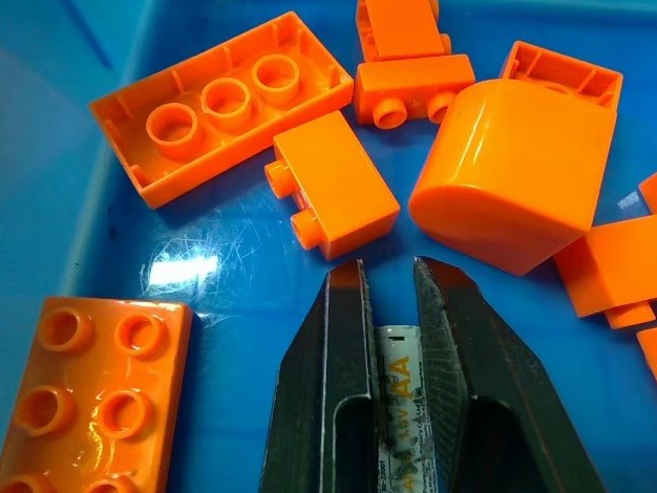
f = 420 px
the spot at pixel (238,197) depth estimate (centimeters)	11
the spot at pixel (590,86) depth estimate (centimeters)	12
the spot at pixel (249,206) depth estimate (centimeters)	11
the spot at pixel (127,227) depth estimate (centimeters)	11
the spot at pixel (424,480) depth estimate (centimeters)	8
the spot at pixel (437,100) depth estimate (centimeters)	12
